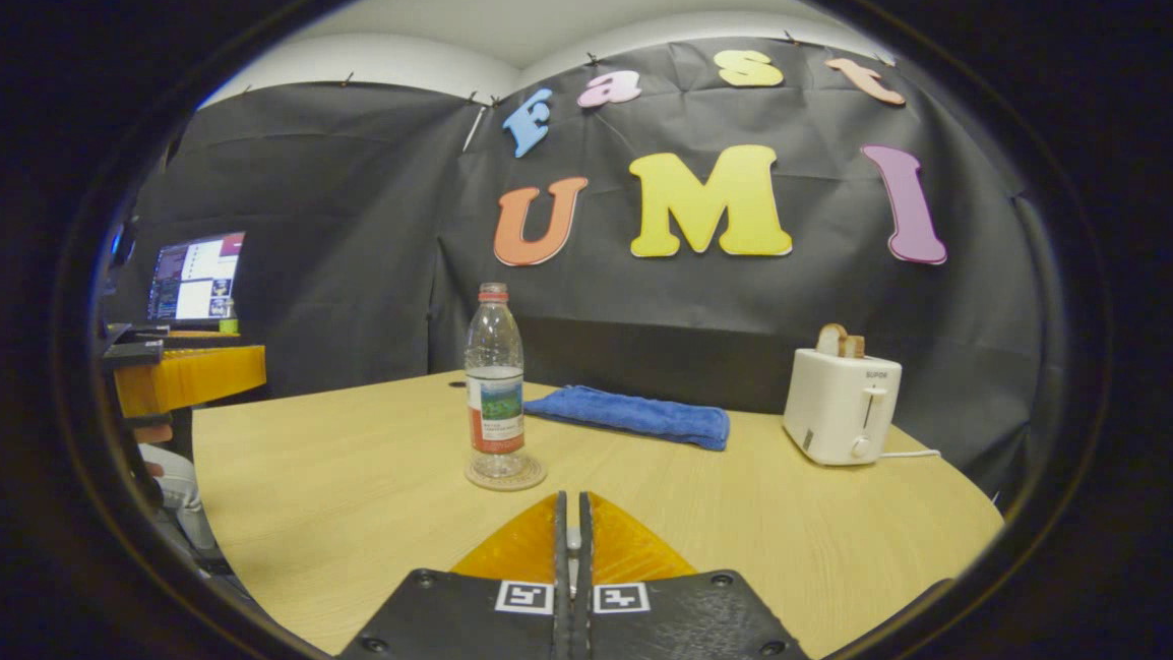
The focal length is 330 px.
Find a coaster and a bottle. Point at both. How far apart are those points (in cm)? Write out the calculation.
Coaster: at (528, 478), depth ~ 35.5 cm
Bottle: at (491, 361), depth ~ 32.4 cm
Gap across the image ~ 14.9 cm
Depth gap = 35.5 - 32.4 = 3.1 cm
Total distance = sqrt(gap across the image**2 + depth gap**2) = sqrt(14.9**2 + 3.1**2) = 15.2 cm
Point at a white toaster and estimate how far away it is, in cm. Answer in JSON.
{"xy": [844, 386], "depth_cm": 34.1}
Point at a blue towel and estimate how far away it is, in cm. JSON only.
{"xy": [690, 424], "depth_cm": 50.2}
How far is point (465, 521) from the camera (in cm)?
26.3
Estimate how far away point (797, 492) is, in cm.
29.3
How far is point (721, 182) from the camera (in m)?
0.608
